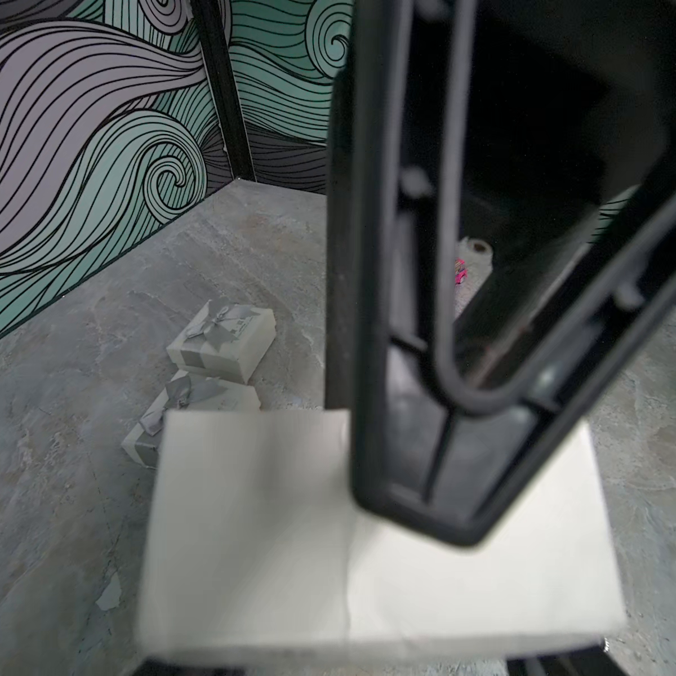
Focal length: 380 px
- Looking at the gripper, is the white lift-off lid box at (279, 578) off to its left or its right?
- left
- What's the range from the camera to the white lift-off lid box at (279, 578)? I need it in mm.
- approx. 57 mm
